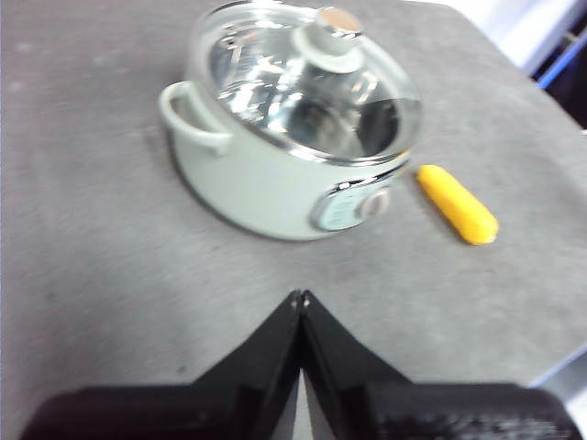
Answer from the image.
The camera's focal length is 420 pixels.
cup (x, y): Not in the image.
